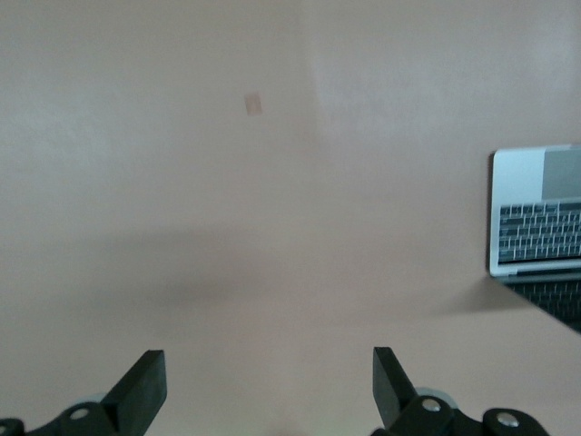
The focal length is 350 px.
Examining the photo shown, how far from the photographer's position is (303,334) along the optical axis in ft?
2.036

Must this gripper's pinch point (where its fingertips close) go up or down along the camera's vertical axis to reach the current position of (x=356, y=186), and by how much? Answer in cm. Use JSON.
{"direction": "up", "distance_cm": 12.0}

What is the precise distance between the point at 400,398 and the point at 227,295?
0.520 metres

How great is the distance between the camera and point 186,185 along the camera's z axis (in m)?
0.572

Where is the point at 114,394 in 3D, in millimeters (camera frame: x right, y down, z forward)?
(-59, 57, 116)

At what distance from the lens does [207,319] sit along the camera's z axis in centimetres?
61.4

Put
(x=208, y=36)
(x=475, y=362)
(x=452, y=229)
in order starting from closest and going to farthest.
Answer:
1. (x=208, y=36)
2. (x=452, y=229)
3. (x=475, y=362)

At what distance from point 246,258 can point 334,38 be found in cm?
37.5

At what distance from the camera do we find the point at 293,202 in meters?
0.579

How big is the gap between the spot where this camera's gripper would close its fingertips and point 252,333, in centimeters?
47.9

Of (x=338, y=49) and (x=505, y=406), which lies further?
(x=505, y=406)

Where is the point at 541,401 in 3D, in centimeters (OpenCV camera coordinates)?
(46.2, 33.4, 65.0)

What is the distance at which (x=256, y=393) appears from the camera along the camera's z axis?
640 millimetres

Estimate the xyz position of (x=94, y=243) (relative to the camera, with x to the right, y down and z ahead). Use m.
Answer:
(-0.334, 0.037, 0.588)

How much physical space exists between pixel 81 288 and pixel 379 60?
0.620 m

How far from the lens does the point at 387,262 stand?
59.9 cm

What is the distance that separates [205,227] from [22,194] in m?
0.304

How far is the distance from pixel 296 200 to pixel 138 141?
0.270 m

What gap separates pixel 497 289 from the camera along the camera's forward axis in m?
0.610

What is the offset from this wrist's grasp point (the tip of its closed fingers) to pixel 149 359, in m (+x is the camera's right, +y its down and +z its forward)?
(-0.045, -0.009, -0.029)

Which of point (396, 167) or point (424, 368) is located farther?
point (424, 368)

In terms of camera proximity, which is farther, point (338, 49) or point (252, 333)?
point (252, 333)

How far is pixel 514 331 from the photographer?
2.050 ft

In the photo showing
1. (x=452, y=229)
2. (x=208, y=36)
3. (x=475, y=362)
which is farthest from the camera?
(x=475, y=362)

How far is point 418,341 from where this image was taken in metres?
0.626

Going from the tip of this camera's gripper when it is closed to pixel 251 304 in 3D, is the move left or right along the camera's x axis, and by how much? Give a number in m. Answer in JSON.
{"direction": "left", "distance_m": 0.063}

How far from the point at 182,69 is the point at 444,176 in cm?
45.0
